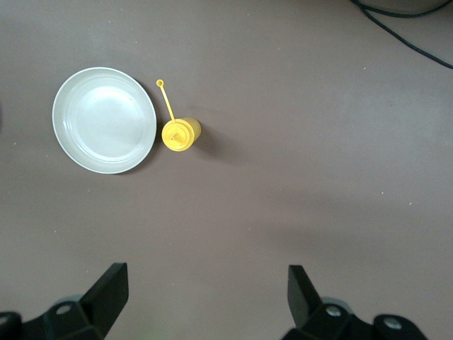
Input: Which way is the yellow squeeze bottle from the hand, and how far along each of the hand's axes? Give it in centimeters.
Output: left by 5 cm, up by 9 cm and forward by 24 cm
